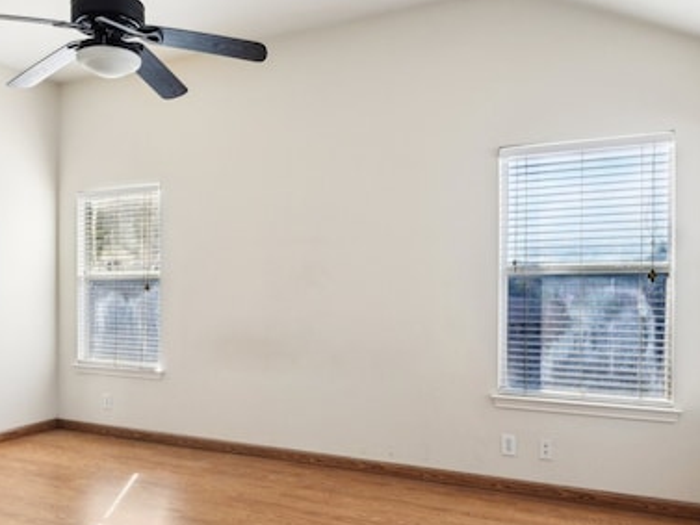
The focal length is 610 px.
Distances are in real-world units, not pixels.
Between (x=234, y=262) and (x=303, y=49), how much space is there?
65.7 inches

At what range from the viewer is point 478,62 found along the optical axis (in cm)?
408

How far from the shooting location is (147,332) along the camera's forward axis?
16.6ft

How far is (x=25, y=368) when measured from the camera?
16.6 ft

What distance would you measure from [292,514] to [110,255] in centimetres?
299

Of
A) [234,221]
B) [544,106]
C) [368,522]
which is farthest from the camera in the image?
[234,221]

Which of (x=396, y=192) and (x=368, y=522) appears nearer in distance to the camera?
(x=368, y=522)

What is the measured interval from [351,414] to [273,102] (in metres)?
2.38

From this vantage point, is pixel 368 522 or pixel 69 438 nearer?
pixel 368 522

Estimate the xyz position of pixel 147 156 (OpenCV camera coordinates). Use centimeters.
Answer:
(-172, -89, 508)

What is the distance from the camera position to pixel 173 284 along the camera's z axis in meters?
4.92

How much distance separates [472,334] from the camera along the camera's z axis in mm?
4009

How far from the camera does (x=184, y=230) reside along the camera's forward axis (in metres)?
4.90

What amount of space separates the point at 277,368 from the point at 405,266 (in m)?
1.25

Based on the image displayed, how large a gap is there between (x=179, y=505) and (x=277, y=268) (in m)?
1.84

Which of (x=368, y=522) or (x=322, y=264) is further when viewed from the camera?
(x=322, y=264)

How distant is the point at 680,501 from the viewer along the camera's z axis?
3561mm

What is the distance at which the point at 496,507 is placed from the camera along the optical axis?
11.8 ft

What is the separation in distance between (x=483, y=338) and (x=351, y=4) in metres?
2.35

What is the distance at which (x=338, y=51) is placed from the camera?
4453 millimetres

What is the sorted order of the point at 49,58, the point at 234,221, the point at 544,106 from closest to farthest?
the point at 49,58, the point at 544,106, the point at 234,221

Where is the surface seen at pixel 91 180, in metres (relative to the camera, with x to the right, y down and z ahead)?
(-2.31, -0.73, 5.32)

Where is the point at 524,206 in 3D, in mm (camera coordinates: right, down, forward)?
(1074, -342, 3963)
